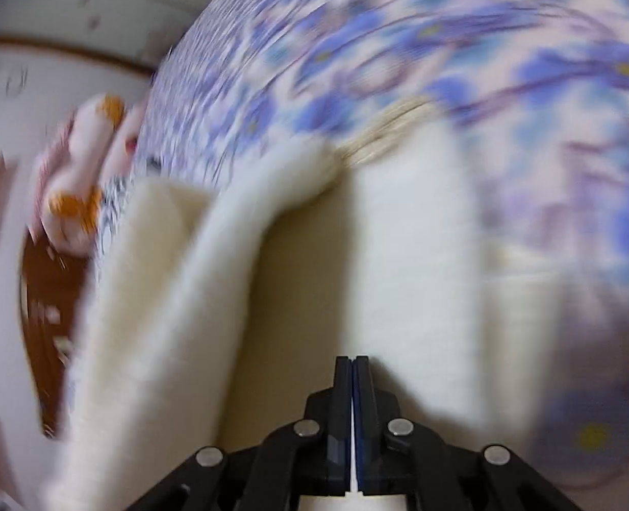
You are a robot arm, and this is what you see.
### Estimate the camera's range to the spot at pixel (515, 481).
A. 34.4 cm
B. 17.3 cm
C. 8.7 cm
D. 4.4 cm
D. 4.4 cm

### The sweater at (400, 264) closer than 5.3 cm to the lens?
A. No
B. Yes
A. No

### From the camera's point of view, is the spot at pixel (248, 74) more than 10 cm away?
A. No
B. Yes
B. Yes

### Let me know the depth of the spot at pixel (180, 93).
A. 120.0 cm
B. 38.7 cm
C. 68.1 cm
C. 68.1 cm

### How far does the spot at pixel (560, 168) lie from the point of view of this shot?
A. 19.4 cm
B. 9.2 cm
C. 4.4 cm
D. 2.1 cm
B. 9.2 cm

